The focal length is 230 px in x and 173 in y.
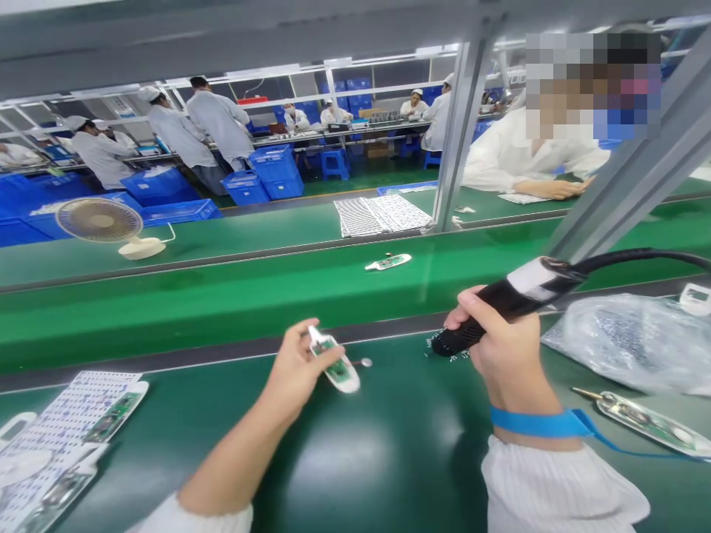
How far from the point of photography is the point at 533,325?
0.709 feet

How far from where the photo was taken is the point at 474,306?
0.21 metres

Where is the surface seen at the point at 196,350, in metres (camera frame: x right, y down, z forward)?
(-0.270, 0.189, 0.400)

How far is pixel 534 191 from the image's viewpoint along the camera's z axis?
773mm

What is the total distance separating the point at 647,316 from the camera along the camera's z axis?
0.32 m

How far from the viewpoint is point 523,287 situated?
18.3 centimetres

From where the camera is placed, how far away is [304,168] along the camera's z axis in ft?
13.22

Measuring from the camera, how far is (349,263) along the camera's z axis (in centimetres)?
56.3

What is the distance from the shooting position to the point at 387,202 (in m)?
0.85

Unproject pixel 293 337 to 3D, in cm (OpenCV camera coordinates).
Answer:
(-8.5, 12.8, 31.7)

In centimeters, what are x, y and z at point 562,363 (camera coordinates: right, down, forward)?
(30.0, 18.7, 32.5)

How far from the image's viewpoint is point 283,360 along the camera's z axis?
0.917ft

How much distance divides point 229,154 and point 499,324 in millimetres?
4058
